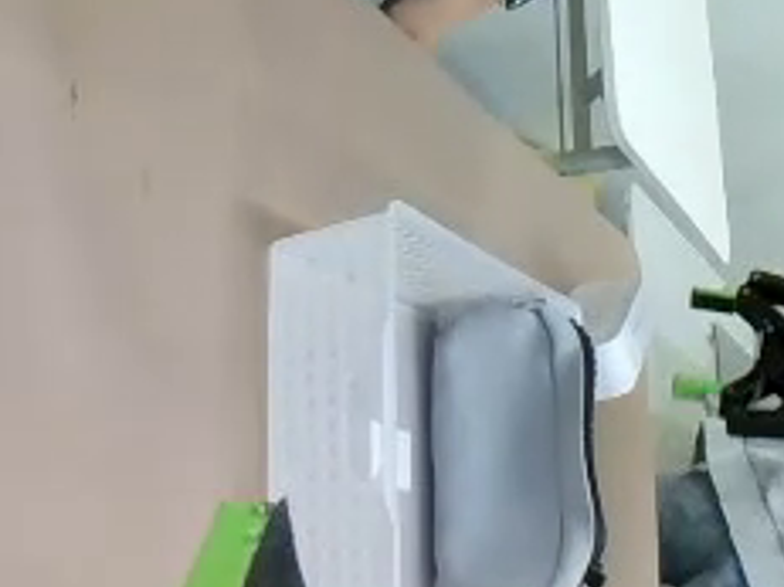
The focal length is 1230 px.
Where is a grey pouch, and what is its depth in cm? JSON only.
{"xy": [520, 531], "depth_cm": 69.8}
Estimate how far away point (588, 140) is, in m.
1.552
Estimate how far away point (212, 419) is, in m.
0.535
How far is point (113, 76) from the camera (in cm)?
50.6
